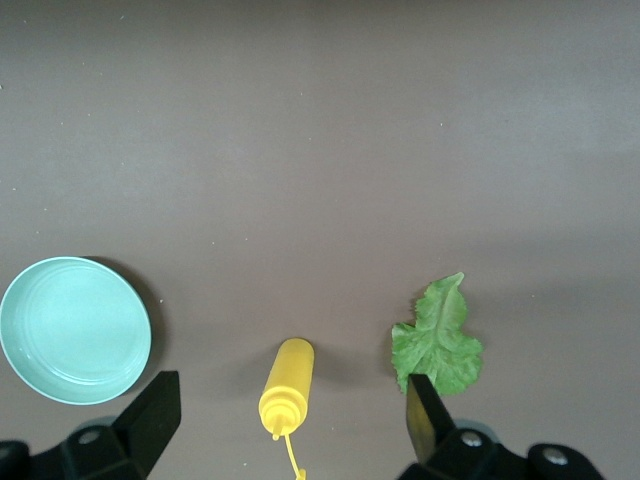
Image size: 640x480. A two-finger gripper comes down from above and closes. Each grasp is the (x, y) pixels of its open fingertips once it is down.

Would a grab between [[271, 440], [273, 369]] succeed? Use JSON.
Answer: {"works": true}

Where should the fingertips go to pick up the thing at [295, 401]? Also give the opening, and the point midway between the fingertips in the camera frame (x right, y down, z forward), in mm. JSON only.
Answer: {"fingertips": [[245, 396], [322, 419]], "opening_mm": 78, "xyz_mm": [-37, 161, 373]}

